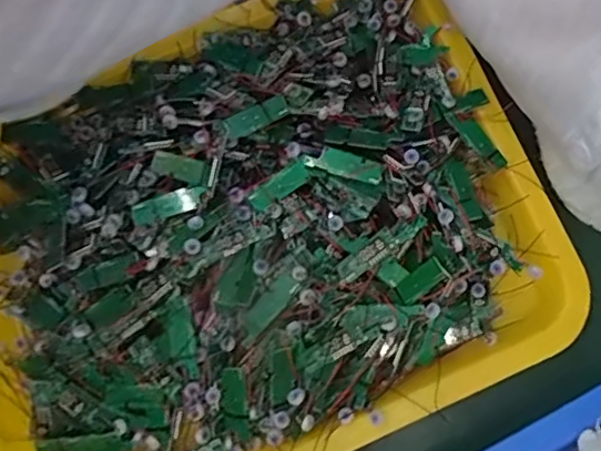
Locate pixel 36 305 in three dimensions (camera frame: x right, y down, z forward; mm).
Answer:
(-143, 43, 381)

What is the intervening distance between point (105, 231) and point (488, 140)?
21.6cm

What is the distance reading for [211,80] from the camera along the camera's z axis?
0.37m

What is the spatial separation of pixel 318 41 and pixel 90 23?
12.5cm

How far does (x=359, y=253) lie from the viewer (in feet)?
1.11

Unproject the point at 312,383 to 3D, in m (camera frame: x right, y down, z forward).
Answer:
(0.008, 0.081, 0.333)

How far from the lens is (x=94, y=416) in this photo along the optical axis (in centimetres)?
36.5

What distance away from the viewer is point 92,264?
0.37 meters

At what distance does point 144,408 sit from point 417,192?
0.19 metres

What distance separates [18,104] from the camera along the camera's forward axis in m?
0.32

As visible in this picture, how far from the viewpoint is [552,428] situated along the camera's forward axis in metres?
0.31

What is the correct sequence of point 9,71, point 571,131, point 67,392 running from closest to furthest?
point 571,131, point 9,71, point 67,392

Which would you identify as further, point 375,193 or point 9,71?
point 375,193

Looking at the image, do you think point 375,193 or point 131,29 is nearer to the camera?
point 131,29

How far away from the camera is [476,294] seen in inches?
13.81

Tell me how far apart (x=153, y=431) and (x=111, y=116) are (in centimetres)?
17.6

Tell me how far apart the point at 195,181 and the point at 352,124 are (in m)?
0.09

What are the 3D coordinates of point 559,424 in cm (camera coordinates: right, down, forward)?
(13.4, 10.3, 31.2)

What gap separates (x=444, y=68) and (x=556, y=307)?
0.15 meters

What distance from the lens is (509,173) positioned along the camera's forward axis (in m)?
0.34

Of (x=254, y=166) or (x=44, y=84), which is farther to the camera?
(x=254, y=166)

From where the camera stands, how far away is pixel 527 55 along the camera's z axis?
25.3 cm

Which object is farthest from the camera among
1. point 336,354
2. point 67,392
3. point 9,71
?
point 67,392
